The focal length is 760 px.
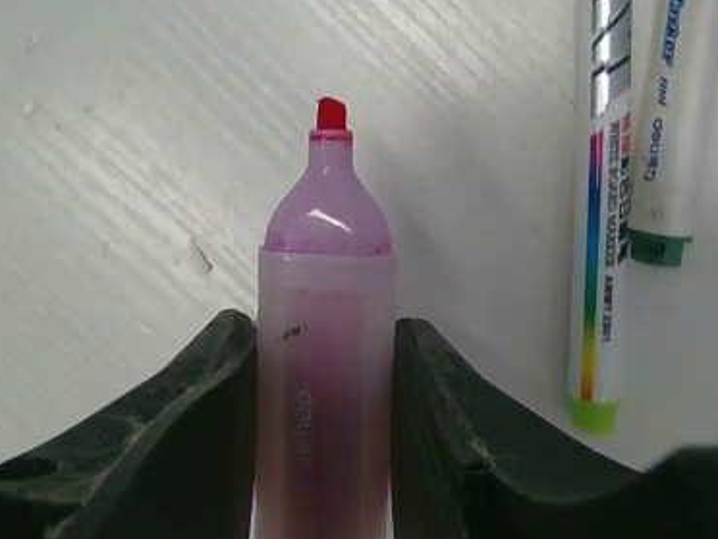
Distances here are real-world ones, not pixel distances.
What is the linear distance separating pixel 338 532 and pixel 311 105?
88 millimetres

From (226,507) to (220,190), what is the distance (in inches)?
3.68

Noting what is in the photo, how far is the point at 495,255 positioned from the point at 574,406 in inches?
1.40

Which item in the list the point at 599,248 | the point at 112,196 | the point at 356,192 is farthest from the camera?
the point at 112,196

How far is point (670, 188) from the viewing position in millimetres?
148

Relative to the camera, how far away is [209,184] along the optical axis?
0.562ft

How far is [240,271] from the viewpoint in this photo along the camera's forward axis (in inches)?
6.84

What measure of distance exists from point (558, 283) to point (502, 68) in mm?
47

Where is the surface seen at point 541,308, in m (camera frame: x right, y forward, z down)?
(0.039, 0.166, 0.008)

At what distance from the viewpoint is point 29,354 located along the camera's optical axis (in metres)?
0.185

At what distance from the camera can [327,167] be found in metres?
0.123

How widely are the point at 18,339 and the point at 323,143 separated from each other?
0.106 meters

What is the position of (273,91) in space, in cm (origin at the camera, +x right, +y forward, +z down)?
(-1.9, 16.6, -3.9)

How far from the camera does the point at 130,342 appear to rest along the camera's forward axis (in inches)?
7.11

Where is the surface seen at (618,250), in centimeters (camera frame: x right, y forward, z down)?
(5.2, 15.3, -0.4)

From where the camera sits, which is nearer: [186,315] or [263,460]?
[263,460]

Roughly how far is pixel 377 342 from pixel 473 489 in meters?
0.060

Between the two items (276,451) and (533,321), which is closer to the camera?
(276,451)

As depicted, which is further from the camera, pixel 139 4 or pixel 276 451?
pixel 139 4

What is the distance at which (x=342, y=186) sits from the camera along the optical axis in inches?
4.85

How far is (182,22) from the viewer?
166 mm

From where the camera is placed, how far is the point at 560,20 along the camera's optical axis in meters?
0.155

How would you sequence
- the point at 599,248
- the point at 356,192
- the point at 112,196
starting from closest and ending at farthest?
1. the point at 356,192
2. the point at 599,248
3. the point at 112,196
